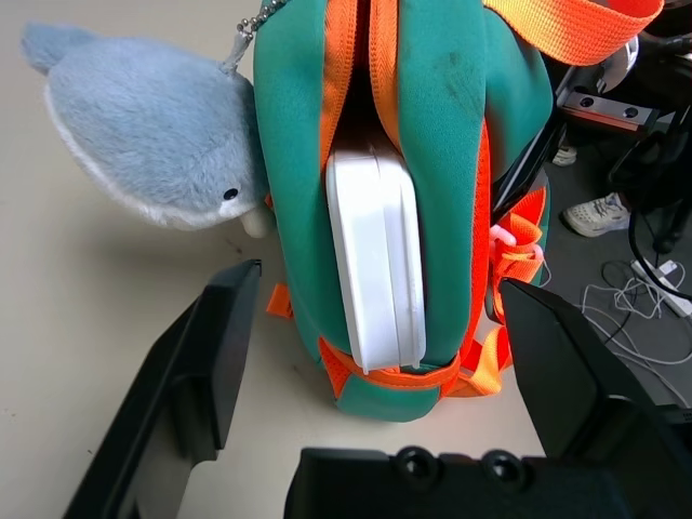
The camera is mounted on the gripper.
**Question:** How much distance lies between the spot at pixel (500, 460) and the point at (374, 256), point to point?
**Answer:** About 9.2 centimeters

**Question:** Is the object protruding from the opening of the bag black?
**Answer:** No, it is white.

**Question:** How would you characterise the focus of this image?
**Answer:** The image is reasonably sharp, with the main objects clearly discernible.

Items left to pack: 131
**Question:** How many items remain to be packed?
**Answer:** There are 131 items left to pack.

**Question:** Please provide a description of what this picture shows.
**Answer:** A green and orange bag holding a white case lies on a pale surface beside a blue-grey plush sea animal, with black gripper parts in the foreground and cables and a shoe visible on the floor.

